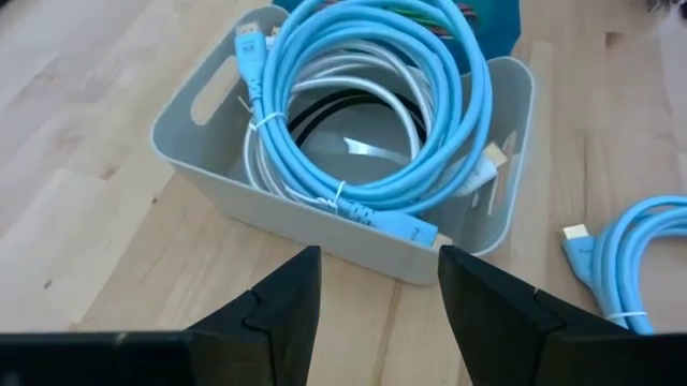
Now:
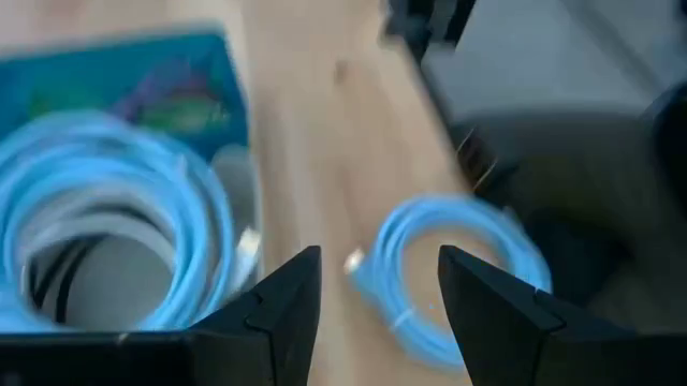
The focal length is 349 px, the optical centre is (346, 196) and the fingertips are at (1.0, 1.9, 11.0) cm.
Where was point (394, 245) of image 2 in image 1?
[634, 245]
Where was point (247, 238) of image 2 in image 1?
[494, 148]
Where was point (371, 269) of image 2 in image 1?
[598, 256]
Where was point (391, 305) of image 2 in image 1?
[616, 301]
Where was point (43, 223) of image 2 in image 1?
[323, 65]
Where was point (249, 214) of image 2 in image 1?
[498, 130]
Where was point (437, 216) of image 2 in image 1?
out of view
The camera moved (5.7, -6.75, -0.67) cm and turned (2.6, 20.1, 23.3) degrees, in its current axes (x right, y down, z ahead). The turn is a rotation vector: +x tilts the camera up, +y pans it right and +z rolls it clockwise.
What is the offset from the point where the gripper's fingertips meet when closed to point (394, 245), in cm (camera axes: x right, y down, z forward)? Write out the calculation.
Match in image 1: (634, 245)
Lens distortion: small
Without the rotation = (634, 245) rotated by (-2.6, -20.1, -23.3) degrees = (471, 176)
Disparity in x = 471 − 394 = 77 px
Pixels from centre = 471 − 346 = 125 px
Depth = (focal length × move right − pixels from centre × move ahead) / disparity = (349 × 5.7 − 125 × (-0.67)) / 77 = (1989.3 − (-83.75)) / 77 = 2073.05 / 77 = 26.9 cm
Right of the camera = (x − centre x) × depth / focal length = (394 − 346) × 26.9 / 349 = 3.7 cm
Down from the camera = (y − centre y) × depth / focal length = (245 − 196) × 26.9 / 349 = 3.8 cm
Offset = (right, down, depth) − fingertips = (3.7, 3.8, 26.9) − (1.0, 1.9, 11.0) = (2.7, 1.9, 15.9) cm
If I closed now, would that point be between the fingertips? no
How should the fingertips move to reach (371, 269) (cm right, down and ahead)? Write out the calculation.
Match in image 1: (598, 256)
Lens distortion: small
Without the rotation = (598, 256) rotated by (-2.6, -20.1, -23.3) degrees = (452, 195)
Disparity in x = 452 − 371 = 81 px
Pixels from centre = 452 − 346 = 106 px
Depth = (focal length × move right − pixels from centre × move ahead) / disparity = (349 × 5.7 − 106 × (-0.67)) / 81 = (1989.3 − (-71.02)) / 81 = 2060.32 / 81 = 25.4 cm
Right of the camera = (x − centre x) × depth / focal length = (371 − 346) × 25.4 / 349 = 1.8 cm
Down from the camera = (y − centre y) × depth / focal length = (269 − 196) × 25.4 / 349 = 5.3 cm
Offset = (right, down, depth) − fingertips = (1.8, 5.3, 25.4) − (1.0, 1.9, 11.0) = (0.8, 3.4, 14.4) cm
If I closed now, would that point be between the fingertips? no
